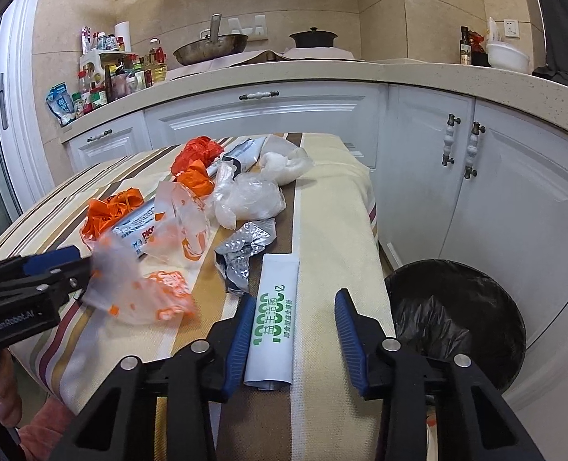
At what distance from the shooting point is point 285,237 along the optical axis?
0.588ft

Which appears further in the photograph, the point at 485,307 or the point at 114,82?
the point at 114,82

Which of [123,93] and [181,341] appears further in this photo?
[123,93]

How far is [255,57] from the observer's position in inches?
24.62

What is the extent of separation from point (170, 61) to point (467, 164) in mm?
1294

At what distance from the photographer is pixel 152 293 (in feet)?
0.381

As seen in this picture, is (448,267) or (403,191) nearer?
(448,267)

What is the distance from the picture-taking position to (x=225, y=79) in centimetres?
60.9

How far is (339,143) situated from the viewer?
1.297 ft

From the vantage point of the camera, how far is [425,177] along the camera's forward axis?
56.2 centimetres

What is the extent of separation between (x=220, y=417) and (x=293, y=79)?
76.5cm

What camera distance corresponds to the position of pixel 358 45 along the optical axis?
38.85 inches

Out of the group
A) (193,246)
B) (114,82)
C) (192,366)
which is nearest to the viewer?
(192,366)

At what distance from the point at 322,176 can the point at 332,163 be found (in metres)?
0.046

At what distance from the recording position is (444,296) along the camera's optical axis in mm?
369

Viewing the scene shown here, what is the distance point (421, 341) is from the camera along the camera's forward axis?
0.344 m

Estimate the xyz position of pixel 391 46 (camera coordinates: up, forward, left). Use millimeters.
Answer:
(742, 704, -416)

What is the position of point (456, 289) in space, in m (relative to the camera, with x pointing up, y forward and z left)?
(-0.105, 0.355, -0.310)

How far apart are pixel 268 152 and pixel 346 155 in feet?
0.469

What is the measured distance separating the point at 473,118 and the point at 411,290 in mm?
359

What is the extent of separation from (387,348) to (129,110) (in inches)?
34.94

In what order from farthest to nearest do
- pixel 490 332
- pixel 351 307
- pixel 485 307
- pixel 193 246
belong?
pixel 485 307 > pixel 490 332 > pixel 193 246 > pixel 351 307

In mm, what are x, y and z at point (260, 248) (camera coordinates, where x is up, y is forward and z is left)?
(-11, 152, 15)
